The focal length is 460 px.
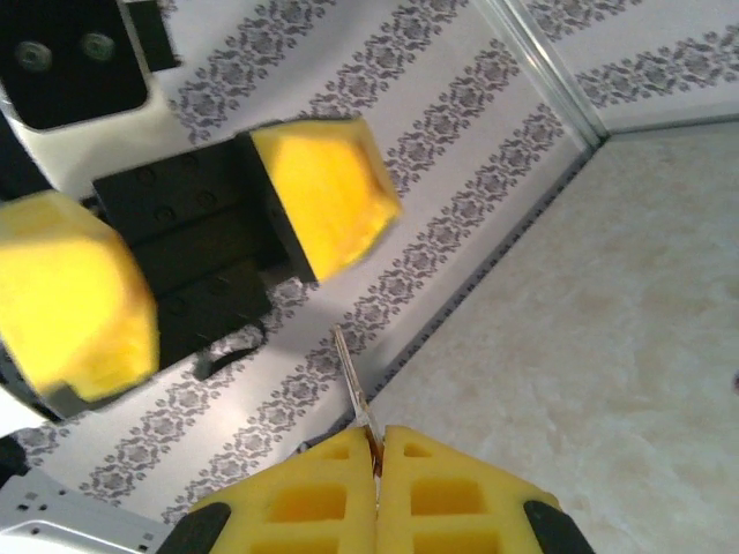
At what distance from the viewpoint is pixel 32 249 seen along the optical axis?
0.087 metres

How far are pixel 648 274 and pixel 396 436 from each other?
0.497m

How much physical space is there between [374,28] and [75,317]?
699 millimetres

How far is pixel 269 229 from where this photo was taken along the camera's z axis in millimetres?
184

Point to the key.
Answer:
(349, 372)

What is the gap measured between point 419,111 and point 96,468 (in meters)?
0.754

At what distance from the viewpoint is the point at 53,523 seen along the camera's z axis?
1.251 feet

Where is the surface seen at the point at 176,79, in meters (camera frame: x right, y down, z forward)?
(-0.266, -0.279, 0.619)

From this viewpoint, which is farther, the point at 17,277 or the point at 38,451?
the point at 38,451

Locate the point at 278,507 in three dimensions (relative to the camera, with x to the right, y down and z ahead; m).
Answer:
(-0.014, 0.034, 0.069)

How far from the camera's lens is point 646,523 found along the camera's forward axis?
330 mm

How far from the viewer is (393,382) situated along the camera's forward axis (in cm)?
71.2

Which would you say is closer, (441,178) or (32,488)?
(32,488)

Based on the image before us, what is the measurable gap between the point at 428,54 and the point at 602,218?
1.172ft

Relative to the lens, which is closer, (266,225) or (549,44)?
(266,225)

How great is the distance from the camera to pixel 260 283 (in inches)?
7.00

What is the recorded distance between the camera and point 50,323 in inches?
3.52

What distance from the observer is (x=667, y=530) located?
31.7 cm
